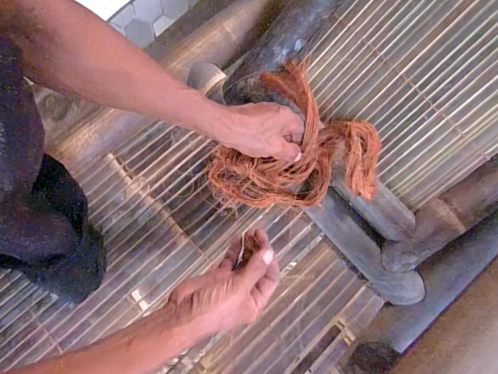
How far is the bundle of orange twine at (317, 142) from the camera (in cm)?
47.6
